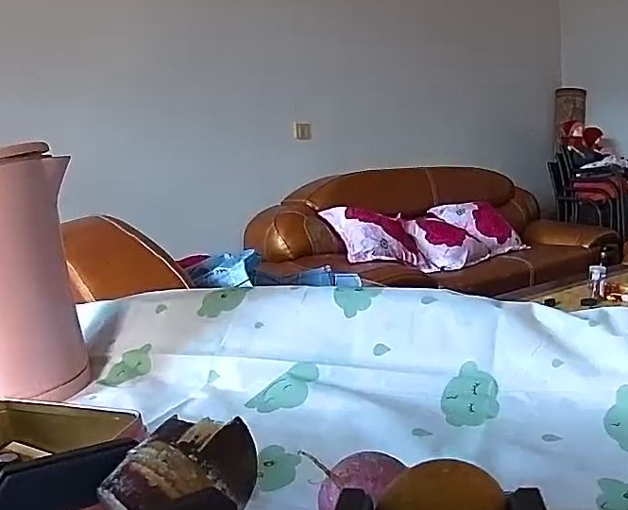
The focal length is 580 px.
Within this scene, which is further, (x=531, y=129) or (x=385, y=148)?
(x=531, y=129)

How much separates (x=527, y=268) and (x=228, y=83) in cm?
178.5

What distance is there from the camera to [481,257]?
2.848 m

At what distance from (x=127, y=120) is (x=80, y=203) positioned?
0.438 meters

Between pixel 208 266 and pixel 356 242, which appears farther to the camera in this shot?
pixel 356 242

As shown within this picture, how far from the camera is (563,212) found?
395.1 centimetres

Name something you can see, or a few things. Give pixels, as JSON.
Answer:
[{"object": "purple round fruit", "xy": [356, 475]}]

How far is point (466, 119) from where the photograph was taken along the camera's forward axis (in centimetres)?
382.8

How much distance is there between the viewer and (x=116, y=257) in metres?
1.495

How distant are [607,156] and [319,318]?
13.358 ft

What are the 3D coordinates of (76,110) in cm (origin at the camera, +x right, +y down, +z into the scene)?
(-110.9, -68.5, 246.7)

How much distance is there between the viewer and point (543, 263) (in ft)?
9.275

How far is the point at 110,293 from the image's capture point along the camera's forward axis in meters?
1.386

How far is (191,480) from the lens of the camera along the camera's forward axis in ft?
0.490

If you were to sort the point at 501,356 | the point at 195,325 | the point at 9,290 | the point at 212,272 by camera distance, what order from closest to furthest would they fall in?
the point at 501,356
the point at 9,290
the point at 195,325
the point at 212,272

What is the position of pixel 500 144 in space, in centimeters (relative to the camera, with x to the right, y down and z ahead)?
(132.7, -83.5, 404.7)

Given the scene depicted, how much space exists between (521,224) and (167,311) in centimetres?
330.2

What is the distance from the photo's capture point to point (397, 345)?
1.505 ft
